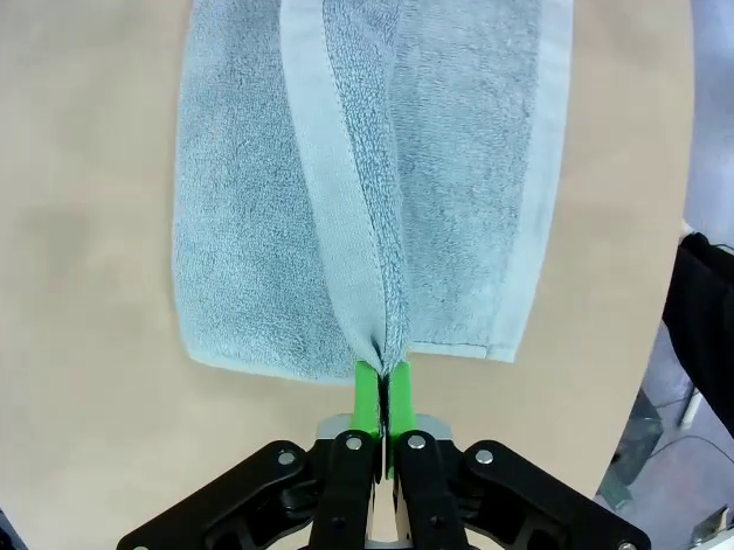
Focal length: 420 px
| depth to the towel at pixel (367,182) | 0.136 m |
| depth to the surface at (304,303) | 0.217 m |
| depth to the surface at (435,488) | 0.085 m |
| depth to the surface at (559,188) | 0.204 m |
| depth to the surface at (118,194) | 0.197 m |
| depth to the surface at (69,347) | 0.224 m |
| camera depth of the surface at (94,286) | 0.212 m |
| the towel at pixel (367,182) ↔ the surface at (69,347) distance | 0.225 m |
